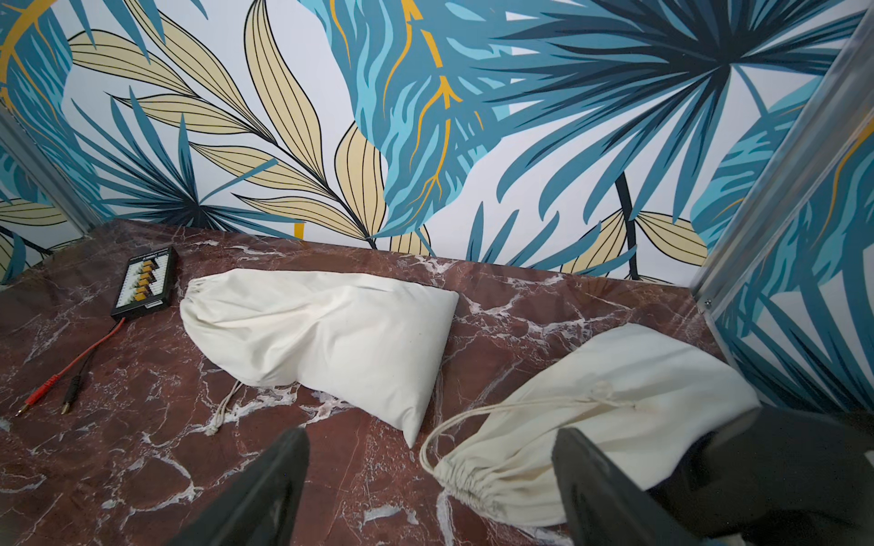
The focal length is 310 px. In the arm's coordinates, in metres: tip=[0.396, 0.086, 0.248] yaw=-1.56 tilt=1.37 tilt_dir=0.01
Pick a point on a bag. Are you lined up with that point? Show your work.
Bag: pixel (350, 334)
Where the gripper would land if lowered vertically: below the image
Error right in the image ≈ -0.086 m
Error up in the image ≈ 0.160 m
Image right, in the arm's axes = (cos(yaw), sin(yaw)) = (cos(-1.56), sin(-1.56)) = (0.011, -1.000)
Image up, in the arm's axes = (-sin(yaw), cos(yaw)) = (1.000, 0.011)
Move = error right · image right + error up · image up = -0.086 · (0.011, -1.000) + 0.160 · (1.000, 0.011) = (0.159, 0.088) m
New position = tip + move = (0.396, 0.086) + (0.159, 0.088) = (0.555, 0.174) m
Distance to move = √(0.159² + 0.088²) = 0.182 m
Lined up (within 0.02 m)? 0.182 ≥ 0.02, so no
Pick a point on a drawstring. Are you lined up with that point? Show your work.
Drawstring: pixel (216, 423)
Where the gripper would land if lowered vertically: below the image
Error right in the image ≈ -0.248 m
Error up in the image ≈ 0.124 m
Image right, in the arm's axes = (cos(yaw), sin(yaw)) = (cos(-1.56), sin(-1.56)) = (0.011, -1.000)
Image up, in the arm's axes = (-sin(yaw), cos(yaw)) = (1.000, 0.011)
Move = error right · image right + error up · image up = -0.248 · (0.011, -1.000) + 0.124 · (1.000, 0.011) = (0.121, 0.249) m
New position = tip + move = (0.396, 0.086) + (0.121, 0.249) = (0.517, 0.335) m
Distance to move = √(0.121² + 0.249²) = 0.277 m
Lined up (within 0.02 m)? 0.277 ≥ 0.02, so no
